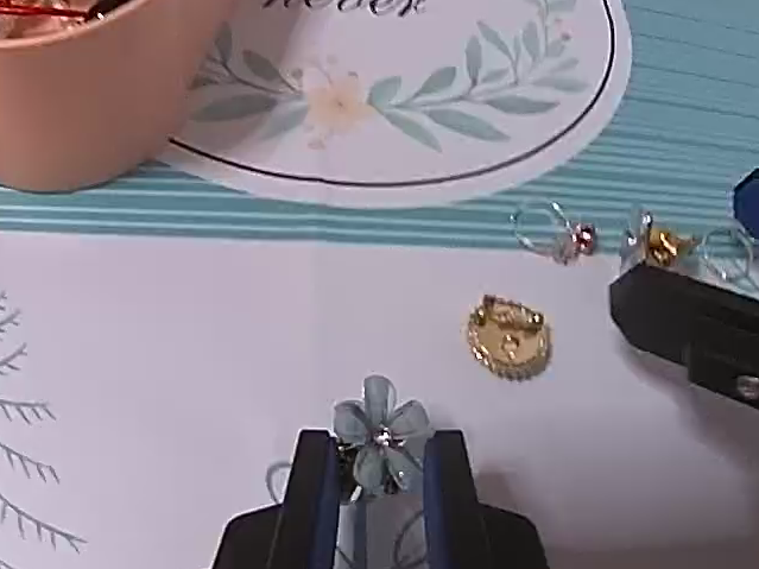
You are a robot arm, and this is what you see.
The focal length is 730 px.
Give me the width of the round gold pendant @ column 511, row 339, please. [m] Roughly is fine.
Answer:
Best guess: 0.02 m.
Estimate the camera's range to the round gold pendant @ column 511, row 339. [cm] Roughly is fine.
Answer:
16 cm or so.
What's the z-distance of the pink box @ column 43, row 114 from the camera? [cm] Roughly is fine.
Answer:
About 15 cm.
